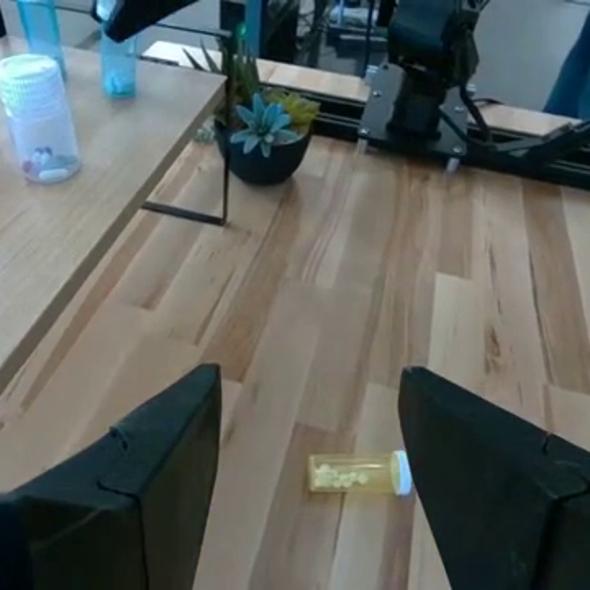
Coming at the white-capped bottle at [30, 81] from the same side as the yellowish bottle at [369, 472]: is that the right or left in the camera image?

right

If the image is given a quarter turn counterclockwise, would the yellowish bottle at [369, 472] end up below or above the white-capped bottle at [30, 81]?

above

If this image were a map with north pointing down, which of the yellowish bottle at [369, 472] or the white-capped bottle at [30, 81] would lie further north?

the yellowish bottle

